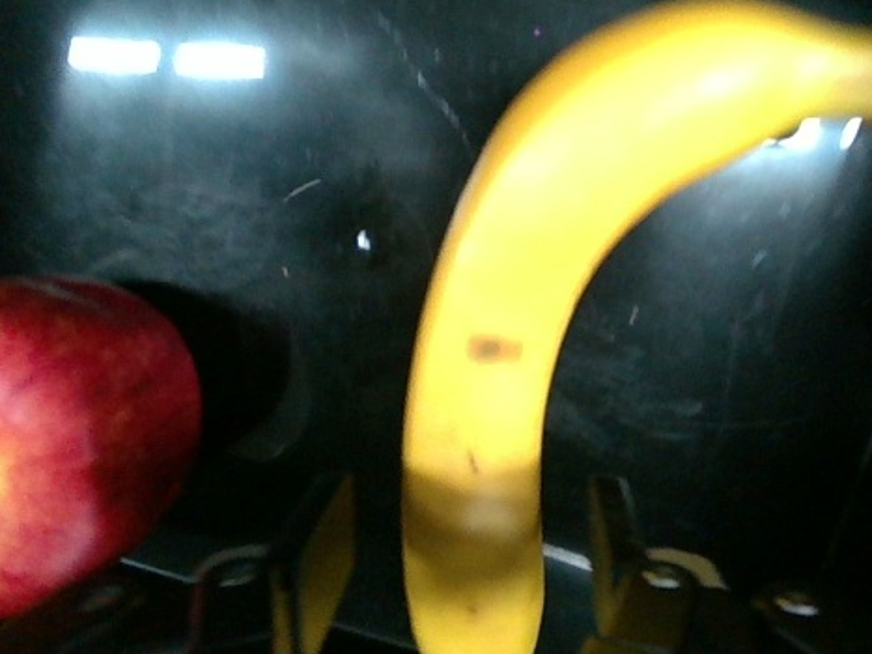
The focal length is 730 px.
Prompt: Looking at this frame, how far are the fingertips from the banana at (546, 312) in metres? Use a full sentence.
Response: Measured from the fingertips, the banana at (546, 312) is 0.06 m away.

